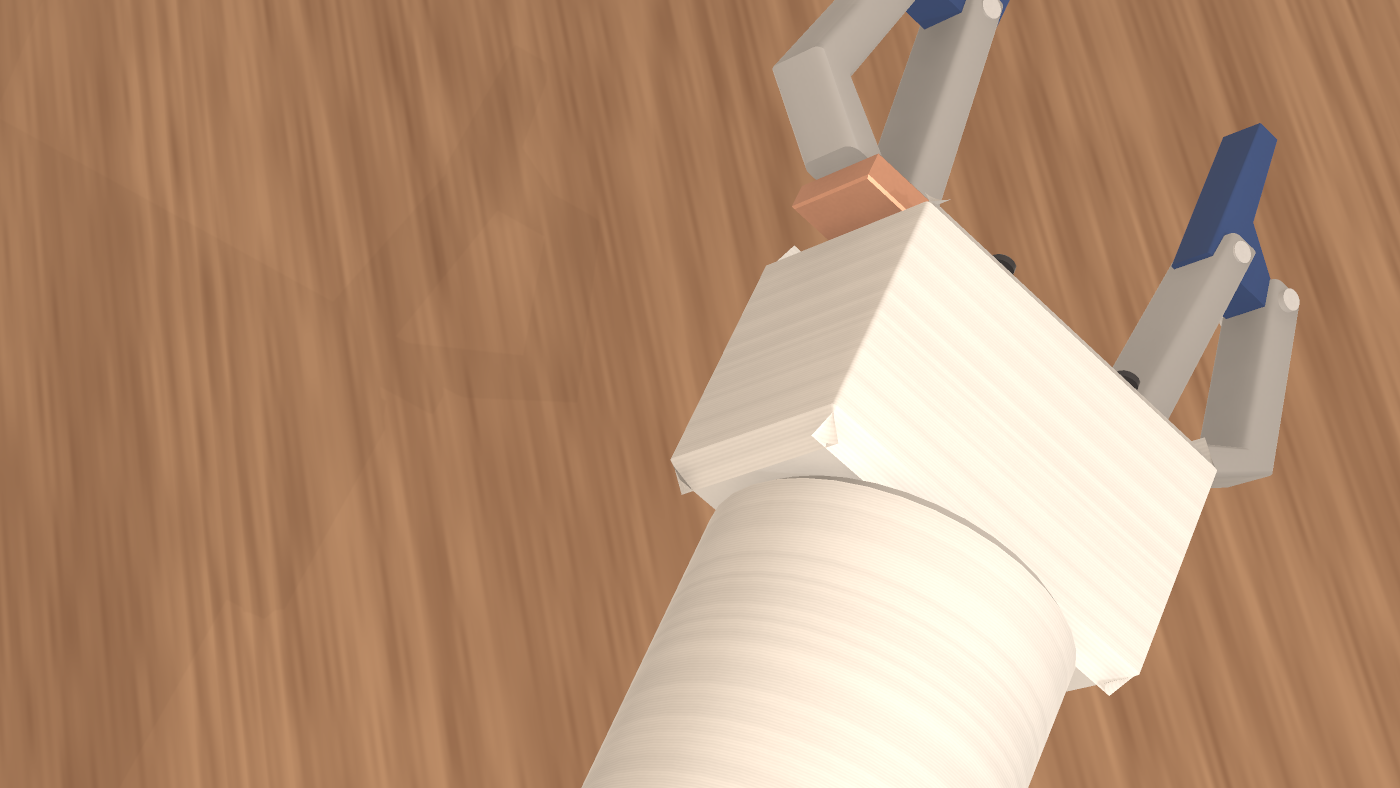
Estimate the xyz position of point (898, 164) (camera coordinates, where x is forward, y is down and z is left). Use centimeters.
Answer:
(60.2, -4.2, -3.6)

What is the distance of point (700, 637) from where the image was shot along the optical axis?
54.5cm

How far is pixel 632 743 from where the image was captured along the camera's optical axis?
537 millimetres

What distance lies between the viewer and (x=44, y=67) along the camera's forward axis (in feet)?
3.02

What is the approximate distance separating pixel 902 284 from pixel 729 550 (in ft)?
0.18

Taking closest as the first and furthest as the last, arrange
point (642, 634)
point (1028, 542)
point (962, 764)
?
point (962, 764) < point (1028, 542) < point (642, 634)

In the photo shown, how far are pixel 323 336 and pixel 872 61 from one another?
174mm

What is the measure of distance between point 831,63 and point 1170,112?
1.116 feet

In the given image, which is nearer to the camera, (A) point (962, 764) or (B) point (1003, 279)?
(A) point (962, 764)

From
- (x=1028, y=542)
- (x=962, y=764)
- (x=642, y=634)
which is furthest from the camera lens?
(x=642, y=634)

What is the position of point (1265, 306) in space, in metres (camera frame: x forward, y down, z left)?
(0.649, -0.017, -0.111)

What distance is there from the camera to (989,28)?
2.017ft

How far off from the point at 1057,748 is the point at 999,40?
0.731 ft

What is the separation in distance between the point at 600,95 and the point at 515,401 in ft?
0.34

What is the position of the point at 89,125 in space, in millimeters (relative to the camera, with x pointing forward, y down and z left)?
(909, -74, 167)

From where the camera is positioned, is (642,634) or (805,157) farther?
(642,634)

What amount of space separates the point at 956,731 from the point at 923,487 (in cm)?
4.6

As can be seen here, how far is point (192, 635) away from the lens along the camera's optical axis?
0.82 meters

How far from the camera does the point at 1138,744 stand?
0.80 m

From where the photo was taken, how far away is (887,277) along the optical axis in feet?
1.86

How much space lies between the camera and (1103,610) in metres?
0.58

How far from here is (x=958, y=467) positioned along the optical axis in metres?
0.56
